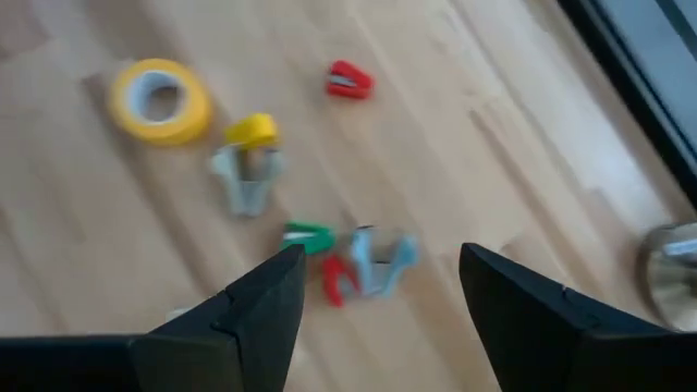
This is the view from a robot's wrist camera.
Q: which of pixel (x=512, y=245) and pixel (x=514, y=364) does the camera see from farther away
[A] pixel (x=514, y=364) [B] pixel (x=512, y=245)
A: B
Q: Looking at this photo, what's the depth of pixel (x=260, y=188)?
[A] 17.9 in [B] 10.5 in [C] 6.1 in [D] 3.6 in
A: B
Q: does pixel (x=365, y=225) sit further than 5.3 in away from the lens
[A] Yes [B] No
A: A
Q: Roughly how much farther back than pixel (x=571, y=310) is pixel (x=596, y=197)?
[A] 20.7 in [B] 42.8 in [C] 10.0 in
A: C
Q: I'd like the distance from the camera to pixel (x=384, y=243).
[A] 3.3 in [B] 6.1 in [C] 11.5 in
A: C
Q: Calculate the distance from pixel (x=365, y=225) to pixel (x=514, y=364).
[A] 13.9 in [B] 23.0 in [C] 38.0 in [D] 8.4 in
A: D
